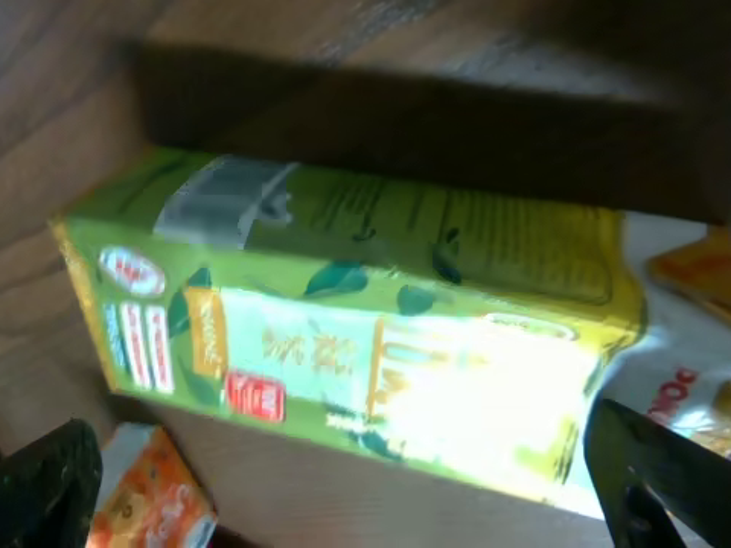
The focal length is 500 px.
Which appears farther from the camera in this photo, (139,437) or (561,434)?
(139,437)

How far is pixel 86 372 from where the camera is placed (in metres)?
0.195

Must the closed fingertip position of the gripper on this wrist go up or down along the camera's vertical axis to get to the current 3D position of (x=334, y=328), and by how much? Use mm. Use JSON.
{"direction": "up", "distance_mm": 24}

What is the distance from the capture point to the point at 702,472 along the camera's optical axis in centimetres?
7.1

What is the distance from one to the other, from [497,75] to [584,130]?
0.79 inches

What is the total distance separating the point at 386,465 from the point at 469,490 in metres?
0.030

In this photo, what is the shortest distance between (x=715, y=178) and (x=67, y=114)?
150 millimetres

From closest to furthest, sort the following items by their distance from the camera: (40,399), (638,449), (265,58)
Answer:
(638,449) → (265,58) → (40,399)

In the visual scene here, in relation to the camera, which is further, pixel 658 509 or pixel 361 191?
pixel 361 191

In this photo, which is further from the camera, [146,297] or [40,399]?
[40,399]

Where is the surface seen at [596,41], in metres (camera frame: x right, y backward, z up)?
(0.041, -0.090, 0.041)

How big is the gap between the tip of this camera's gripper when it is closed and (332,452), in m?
0.095

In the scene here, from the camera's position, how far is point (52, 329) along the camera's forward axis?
0.184 m

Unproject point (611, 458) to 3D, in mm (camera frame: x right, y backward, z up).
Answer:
(43, -90, -33)

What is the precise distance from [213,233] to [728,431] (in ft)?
0.320

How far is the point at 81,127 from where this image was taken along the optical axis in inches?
4.96

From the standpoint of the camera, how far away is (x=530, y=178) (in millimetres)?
107

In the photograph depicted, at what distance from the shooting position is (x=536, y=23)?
9.0 centimetres

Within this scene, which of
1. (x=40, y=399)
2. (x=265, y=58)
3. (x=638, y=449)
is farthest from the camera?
(x=40, y=399)

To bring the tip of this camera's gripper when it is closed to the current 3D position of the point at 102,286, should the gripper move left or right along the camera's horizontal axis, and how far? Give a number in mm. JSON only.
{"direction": "left", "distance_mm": 50}

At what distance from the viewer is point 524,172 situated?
10.6 cm

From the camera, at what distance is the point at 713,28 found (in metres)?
0.085

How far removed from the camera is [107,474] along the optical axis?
18.9 cm

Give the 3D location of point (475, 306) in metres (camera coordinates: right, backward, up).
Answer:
(0.019, -0.085, -0.006)

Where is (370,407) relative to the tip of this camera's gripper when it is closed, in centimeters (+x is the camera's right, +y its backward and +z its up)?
(0.8, -0.8, 0.7)

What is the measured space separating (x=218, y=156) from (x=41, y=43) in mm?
51

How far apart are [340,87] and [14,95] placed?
0.300 ft
